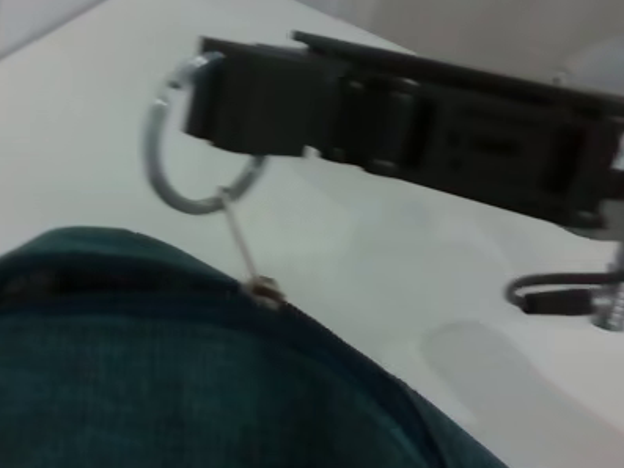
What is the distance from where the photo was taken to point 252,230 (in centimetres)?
55.3

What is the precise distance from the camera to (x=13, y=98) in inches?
22.56

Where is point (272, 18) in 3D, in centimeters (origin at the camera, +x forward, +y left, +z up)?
(75.2, 3.1, 16.9)

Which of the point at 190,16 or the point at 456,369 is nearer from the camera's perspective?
the point at 456,369

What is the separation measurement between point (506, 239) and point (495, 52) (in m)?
0.86

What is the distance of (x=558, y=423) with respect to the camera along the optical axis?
0.51m

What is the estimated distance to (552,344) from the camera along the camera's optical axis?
553 millimetres

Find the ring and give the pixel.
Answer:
(183, 151)

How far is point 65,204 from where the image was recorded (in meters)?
0.52

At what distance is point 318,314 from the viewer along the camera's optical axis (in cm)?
51.5

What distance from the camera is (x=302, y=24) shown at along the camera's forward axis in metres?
0.76

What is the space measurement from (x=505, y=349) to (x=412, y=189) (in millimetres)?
139

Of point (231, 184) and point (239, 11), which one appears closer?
point (231, 184)

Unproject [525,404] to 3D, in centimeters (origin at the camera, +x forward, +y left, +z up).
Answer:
(51.0, -11.0, -8.9)

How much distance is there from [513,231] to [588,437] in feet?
0.54

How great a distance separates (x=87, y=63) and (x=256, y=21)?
164mm

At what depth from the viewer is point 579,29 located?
138.6cm
